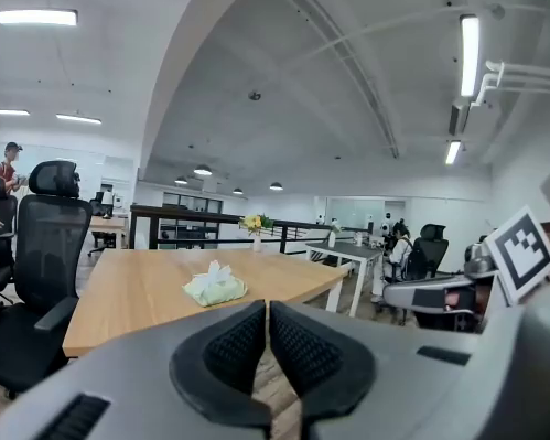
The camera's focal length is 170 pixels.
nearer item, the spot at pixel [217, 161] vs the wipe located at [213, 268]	the wipe located at [213, 268]
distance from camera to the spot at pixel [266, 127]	411 centimeters
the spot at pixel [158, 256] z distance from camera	77 centimeters
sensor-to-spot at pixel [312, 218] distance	584 centimeters
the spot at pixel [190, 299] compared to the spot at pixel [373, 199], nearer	the spot at pixel [190, 299]
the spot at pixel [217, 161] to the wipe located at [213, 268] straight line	628 centimeters
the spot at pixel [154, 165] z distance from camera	554 centimeters
